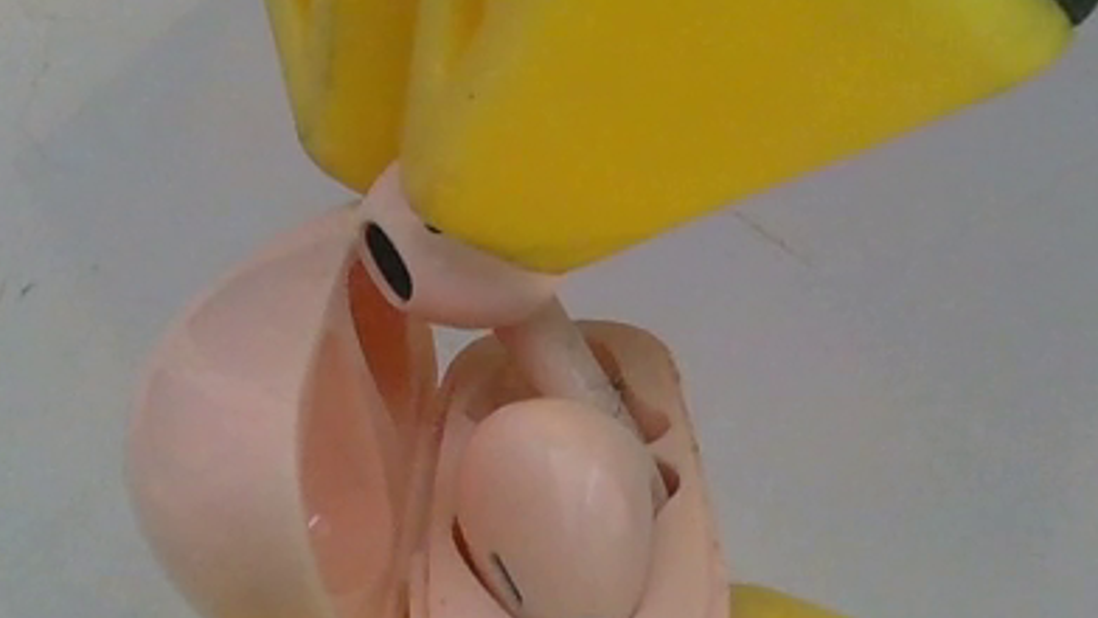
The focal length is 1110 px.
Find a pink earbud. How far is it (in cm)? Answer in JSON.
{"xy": [551, 484], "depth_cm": 6.9}
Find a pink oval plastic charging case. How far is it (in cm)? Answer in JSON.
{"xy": [296, 434], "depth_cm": 6.4}
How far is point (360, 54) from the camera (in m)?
0.084
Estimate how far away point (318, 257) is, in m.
0.074
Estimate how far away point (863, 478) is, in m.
0.290
